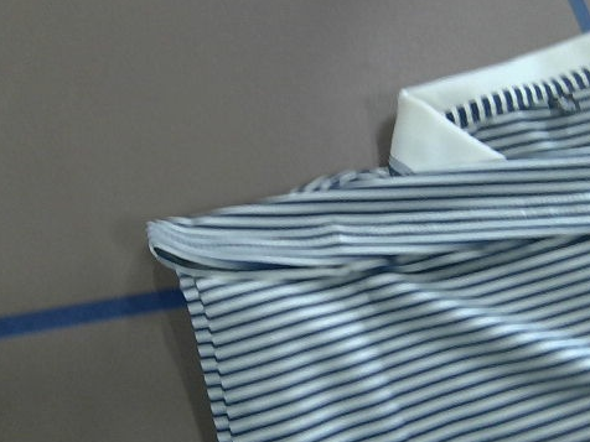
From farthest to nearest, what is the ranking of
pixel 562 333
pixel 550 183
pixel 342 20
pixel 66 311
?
pixel 342 20 → pixel 550 183 → pixel 562 333 → pixel 66 311

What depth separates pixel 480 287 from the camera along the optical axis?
277mm

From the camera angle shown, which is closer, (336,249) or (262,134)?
(336,249)

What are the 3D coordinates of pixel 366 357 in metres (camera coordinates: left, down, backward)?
(-0.032, 0.061, -0.258)

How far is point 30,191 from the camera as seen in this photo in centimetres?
26.6

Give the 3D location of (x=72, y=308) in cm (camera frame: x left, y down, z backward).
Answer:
(9.9, 3.9, -25.2)

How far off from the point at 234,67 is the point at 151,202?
85 mm

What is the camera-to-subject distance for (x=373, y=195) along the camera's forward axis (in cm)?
27.8

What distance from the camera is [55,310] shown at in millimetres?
251

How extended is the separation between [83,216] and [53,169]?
0.03 meters

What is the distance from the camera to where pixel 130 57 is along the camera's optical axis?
0.968 feet

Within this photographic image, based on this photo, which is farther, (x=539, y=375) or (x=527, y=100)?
(x=527, y=100)

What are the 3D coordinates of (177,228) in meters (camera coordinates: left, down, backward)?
(0.054, 0.003, -0.265)

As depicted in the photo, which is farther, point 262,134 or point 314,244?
point 262,134

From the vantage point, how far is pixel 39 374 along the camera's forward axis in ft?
0.79

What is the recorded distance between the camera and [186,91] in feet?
0.96

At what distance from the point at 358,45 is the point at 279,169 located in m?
0.09

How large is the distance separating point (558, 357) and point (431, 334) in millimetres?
60

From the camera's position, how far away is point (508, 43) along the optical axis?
1.083 feet

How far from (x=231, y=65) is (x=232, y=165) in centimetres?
5.7

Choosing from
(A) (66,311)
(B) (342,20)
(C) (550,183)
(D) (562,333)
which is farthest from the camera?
(B) (342,20)

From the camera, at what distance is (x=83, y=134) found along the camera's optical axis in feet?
0.91

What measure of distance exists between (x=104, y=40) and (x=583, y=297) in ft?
0.89
